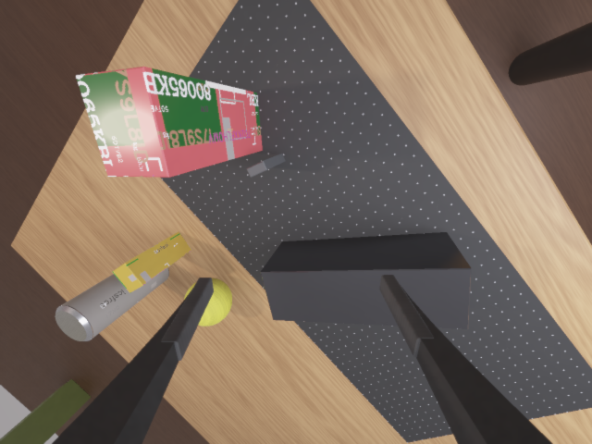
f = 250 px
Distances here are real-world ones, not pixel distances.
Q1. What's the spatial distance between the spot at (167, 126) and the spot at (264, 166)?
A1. 9.6 cm

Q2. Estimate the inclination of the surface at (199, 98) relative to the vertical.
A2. 0°

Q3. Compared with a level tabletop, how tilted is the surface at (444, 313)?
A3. 0°

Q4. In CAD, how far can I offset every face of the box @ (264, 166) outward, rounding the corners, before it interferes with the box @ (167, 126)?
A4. 1.2 cm

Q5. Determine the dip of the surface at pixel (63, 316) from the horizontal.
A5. 0°

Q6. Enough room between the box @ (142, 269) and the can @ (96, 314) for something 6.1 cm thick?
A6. no

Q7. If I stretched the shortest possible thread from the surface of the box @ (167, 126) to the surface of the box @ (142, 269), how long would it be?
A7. 15.0 cm

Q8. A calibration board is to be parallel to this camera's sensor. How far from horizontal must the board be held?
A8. 27°

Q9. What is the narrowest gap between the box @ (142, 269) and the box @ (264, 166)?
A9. 18.2 cm

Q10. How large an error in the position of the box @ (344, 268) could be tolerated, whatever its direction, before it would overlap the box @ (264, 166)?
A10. 9.6 cm

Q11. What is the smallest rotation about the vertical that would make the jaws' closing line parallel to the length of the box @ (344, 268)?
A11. 10°

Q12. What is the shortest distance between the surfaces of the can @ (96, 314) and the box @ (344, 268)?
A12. 20.3 cm

